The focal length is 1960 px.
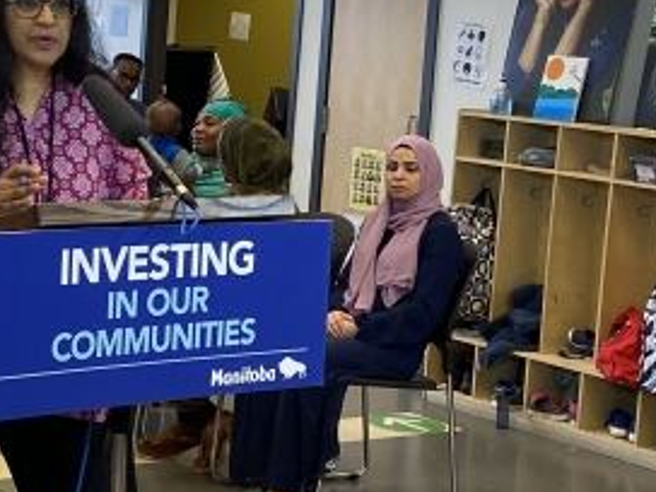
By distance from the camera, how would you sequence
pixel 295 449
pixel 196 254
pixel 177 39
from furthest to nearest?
pixel 177 39, pixel 295 449, pixel 196 254

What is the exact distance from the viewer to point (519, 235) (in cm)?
798

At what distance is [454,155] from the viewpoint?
817 centimetres

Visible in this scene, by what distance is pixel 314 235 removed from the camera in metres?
3.11

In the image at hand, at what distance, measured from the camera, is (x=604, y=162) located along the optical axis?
25.2 ft

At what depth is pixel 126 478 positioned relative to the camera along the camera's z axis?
317cm

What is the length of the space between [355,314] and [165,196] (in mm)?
3169

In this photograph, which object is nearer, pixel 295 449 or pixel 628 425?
pixel 295 449

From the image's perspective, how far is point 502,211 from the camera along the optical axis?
7884mm

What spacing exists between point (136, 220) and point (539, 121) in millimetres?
4900

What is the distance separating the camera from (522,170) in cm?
781

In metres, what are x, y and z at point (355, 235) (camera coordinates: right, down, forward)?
(0.10, -0.04, 6.91)

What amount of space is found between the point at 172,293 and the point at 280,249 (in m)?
0.22

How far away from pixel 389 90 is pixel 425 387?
319 centimetres

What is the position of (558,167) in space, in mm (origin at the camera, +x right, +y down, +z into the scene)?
(885, -301, 7575)

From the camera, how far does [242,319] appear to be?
3.02 metres

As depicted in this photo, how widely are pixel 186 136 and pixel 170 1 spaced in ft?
2.61

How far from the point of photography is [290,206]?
3134 millimetres

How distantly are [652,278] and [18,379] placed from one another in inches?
199

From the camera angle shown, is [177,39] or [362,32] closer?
[362,32]

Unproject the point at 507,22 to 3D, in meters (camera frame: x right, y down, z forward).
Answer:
(0.75, -0.94, 8.29)

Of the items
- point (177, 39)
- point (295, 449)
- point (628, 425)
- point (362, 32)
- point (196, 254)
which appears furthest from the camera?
point (177, 39)

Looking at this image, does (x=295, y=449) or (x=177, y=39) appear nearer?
(x=295, y=449)
